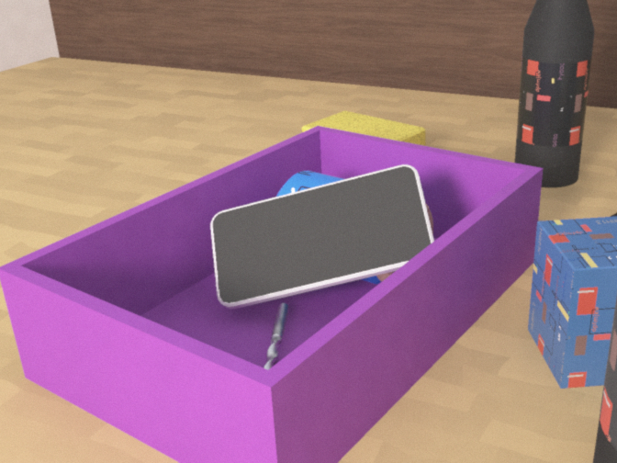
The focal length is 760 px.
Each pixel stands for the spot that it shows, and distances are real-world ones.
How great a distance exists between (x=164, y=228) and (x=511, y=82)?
2.016 feet

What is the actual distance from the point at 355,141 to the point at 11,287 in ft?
0.962

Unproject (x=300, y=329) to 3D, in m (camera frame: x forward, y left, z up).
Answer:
(0.491, 0.005, -0.063)

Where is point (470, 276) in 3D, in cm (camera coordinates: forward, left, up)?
(46.8, -10.1, -2.8)

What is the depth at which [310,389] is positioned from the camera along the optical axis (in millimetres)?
345

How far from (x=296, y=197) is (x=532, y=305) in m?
0.170

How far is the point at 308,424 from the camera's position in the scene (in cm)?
35.0

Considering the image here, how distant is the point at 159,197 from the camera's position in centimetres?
51.4

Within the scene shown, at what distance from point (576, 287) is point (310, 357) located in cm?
15.4

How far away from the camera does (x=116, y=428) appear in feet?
1.367

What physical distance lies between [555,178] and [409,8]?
0.412 meters

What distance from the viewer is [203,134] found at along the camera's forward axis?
87.9 cm

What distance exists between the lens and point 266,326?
0.496m

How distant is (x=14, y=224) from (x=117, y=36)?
66.3 centimetres

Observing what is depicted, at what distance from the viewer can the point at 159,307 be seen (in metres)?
0.525

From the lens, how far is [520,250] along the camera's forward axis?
53.1cm

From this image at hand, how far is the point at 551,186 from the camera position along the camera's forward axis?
688 mm

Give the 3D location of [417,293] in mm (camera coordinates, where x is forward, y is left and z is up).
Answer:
(412, -60, -34)
